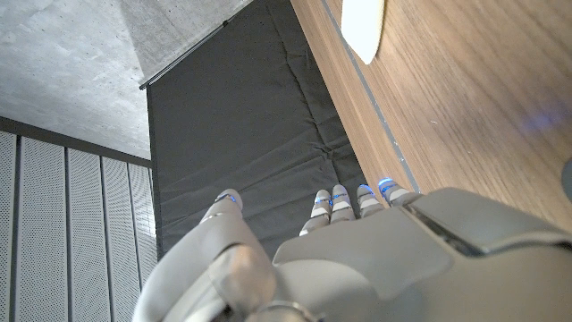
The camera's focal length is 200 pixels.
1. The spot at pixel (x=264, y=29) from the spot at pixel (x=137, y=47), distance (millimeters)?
approximately 633 millimeters
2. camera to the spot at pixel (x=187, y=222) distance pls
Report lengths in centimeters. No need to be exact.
approximately 81 centimeters
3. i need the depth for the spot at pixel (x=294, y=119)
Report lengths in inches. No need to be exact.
approximately 29 inches
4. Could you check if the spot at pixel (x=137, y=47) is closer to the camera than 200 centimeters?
yep
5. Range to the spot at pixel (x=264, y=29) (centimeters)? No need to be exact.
approximately 86 centimeters
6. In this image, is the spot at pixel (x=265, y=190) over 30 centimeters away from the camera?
yep
